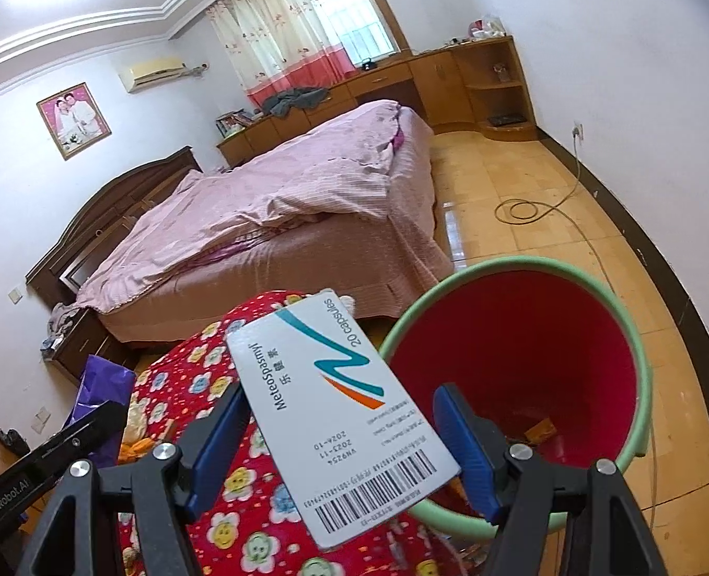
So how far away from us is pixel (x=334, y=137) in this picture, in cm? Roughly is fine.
Pixel (x=334, y=137) sits about 151 centimeters away.
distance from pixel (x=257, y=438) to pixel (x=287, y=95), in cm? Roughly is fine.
343 centimeters
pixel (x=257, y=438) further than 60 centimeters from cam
nope
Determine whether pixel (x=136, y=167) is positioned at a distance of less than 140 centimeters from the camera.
nope
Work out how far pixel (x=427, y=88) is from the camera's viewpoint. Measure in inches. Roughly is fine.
95 inches or so.
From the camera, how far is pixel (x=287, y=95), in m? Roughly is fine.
Around 2.87 meters.
